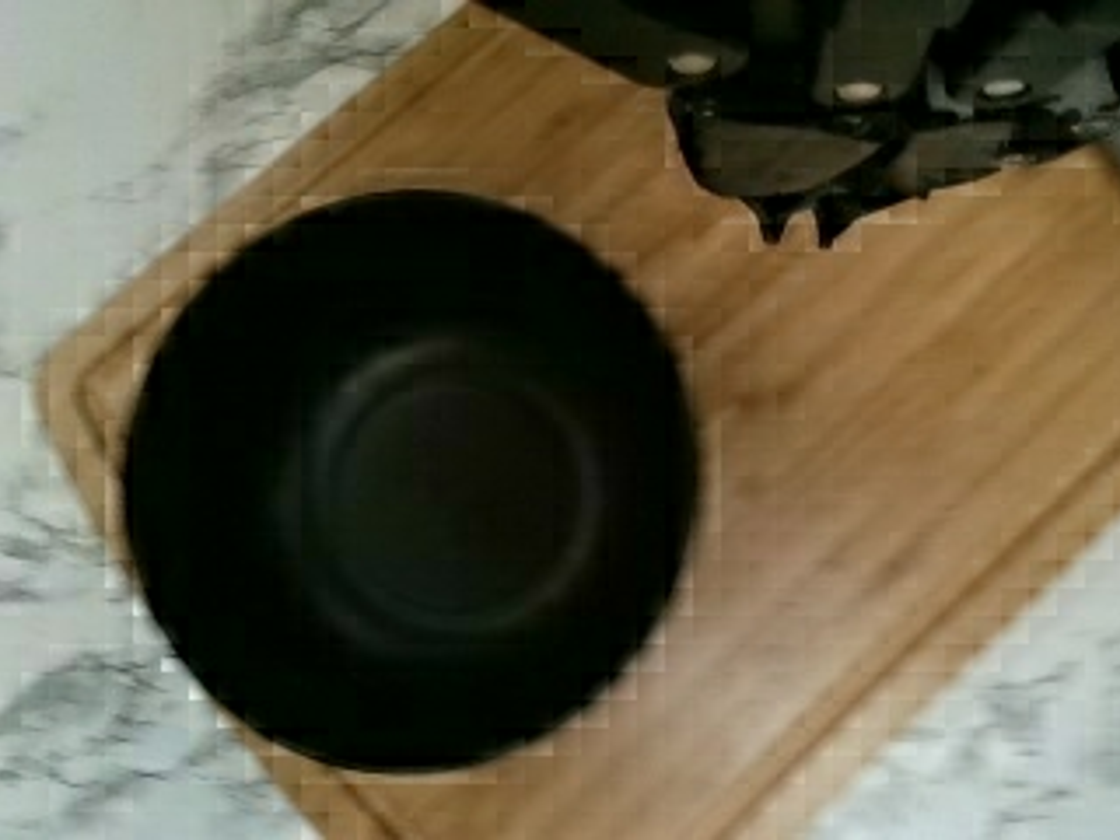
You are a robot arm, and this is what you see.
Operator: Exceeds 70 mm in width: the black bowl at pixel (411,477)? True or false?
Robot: True.
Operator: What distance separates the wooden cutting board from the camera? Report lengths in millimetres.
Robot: Approximately 374 mm.
